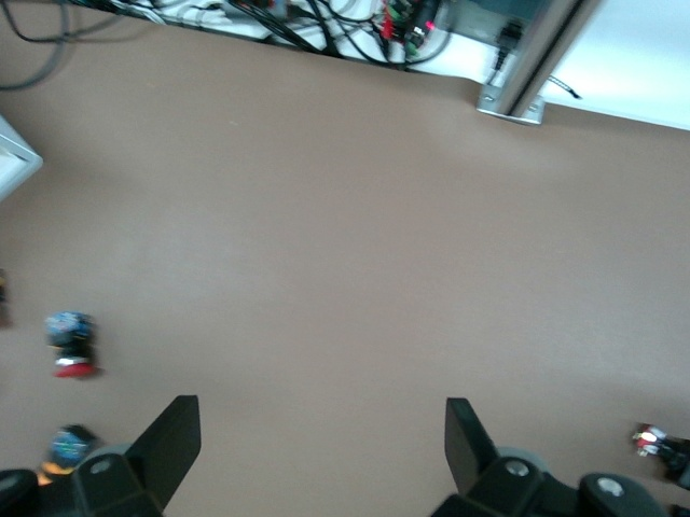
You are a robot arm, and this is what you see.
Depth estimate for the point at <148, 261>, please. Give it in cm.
About 54.0 centimetres.
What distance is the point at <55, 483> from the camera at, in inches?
4.2 inches, roughly.
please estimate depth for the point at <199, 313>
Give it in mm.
It's 525 millimetres away.
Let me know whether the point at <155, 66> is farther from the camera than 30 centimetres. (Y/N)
Y
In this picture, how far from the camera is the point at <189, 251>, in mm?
I'd estimate 540 millimetres.
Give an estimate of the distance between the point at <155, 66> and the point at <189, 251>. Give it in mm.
It comes to 279 millimetres.
